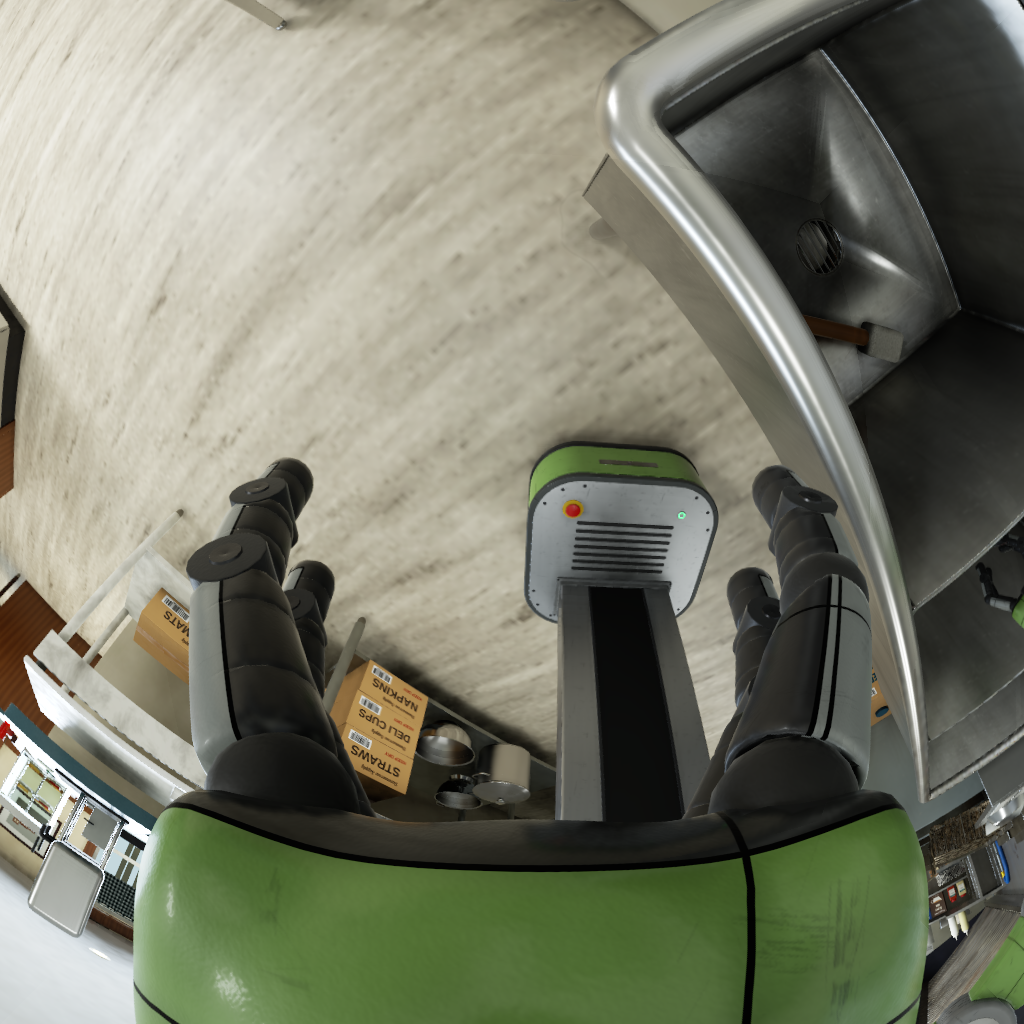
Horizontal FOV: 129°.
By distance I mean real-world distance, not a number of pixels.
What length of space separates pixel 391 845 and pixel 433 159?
117.6 centimetres

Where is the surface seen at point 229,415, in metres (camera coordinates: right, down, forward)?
(-0.880, -0.301, 1.213)

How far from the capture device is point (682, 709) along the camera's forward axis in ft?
2.581

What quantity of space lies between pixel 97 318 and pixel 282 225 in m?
0.872

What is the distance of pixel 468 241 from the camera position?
937 mm

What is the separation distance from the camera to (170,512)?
1.442 meters

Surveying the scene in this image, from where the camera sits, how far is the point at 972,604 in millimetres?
571

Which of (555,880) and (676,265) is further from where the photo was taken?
(676,265)

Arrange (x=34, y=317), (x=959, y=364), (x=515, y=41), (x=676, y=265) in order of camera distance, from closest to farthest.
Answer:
(x=676, y=265)
(x=959, y=364)
(x=515, y=41)
(x=34, y=317)

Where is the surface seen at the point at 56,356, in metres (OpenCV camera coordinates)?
(-1.825, -0.623, 1.093)

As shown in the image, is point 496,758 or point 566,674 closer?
point 566,674

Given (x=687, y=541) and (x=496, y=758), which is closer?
(x=687, y=541)

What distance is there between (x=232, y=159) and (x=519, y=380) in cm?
103.3

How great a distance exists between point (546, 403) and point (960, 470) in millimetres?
934

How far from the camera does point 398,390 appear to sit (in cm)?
115.0

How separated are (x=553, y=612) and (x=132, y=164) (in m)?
1.900

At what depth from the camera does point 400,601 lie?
1.556 metres

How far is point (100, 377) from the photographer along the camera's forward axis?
1146 mm

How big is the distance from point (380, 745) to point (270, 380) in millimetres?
1196

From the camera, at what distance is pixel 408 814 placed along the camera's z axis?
208.2cm

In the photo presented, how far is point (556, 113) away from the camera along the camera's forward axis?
75.1 centimetres

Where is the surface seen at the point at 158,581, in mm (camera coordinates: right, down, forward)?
(-1285, 253, 1298)

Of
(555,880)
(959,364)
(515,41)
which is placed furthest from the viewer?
(515,41)
